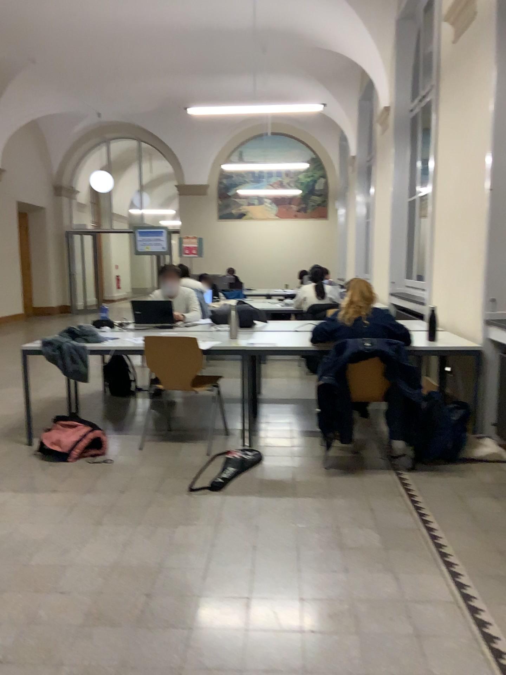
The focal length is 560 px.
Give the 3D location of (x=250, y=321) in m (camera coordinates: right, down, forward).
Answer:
(-0.01, -0.07, 4.84)

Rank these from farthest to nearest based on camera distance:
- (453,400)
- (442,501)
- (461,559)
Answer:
1. (453,400)
2. (442,501)
3. (461,559)

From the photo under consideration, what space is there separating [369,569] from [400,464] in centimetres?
126

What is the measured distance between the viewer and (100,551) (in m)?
2.50

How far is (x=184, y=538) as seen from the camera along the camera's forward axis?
262cm

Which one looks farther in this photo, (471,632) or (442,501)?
(442,501)

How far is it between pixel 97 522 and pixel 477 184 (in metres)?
3.13

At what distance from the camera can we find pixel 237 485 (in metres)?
3.23

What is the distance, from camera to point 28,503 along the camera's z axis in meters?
3.01

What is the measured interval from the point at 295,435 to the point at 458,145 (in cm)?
254

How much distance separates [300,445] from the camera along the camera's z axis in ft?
12.8

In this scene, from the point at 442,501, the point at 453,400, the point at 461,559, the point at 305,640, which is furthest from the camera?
the point at 453,400

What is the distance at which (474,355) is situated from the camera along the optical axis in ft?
12.6

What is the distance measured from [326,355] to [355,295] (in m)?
0.44

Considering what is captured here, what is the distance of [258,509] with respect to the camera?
9.59 ft

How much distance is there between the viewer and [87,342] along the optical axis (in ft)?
13.1

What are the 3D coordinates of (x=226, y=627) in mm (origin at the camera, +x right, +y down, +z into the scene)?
(-89, 1051, 1978)

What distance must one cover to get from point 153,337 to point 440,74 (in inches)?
129

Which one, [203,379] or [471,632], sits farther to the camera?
[203,379]

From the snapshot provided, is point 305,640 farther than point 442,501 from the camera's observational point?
No

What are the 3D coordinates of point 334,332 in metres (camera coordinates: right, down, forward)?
(0.54, 0.01, 3.63)

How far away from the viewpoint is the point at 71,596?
7.11 feet

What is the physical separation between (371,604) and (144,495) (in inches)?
56.4
